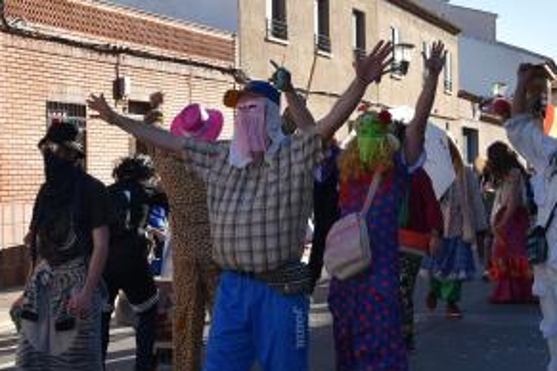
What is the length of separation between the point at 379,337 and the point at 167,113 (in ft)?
45.3

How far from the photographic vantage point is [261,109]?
196 inches

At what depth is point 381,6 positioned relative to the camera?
30.8 m

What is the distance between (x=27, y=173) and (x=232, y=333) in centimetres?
1172

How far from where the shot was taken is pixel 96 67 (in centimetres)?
1773

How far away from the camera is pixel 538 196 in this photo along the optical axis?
21.9 feet

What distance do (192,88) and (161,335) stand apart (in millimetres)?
12406

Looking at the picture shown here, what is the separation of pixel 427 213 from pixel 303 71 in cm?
1805

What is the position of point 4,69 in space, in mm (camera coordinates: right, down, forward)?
(-3622, -1532, 15738)

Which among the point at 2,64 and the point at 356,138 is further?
the point at 2,64

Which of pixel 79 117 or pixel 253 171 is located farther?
pixel 79 117

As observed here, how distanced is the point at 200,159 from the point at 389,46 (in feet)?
3.12

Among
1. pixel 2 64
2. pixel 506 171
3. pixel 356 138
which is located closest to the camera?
pixel 356 138

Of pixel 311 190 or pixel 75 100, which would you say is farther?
pixel 75 100

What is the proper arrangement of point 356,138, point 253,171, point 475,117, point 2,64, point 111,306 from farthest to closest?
1. point 475,117
2. point 2,64
3. point 111,306
4. point 356,138
5. point 253,171

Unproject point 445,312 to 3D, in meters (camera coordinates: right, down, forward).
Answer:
(1.70, 1.30, 12.26)

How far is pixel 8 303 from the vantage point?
14.2 m

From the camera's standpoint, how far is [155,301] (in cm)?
804

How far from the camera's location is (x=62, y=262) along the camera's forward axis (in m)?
5.97

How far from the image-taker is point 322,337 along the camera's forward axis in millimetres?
10572

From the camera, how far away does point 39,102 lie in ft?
53.9

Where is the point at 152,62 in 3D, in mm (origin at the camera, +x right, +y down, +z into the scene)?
(-2065, -2018, 19469)

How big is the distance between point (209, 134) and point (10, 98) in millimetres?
9500
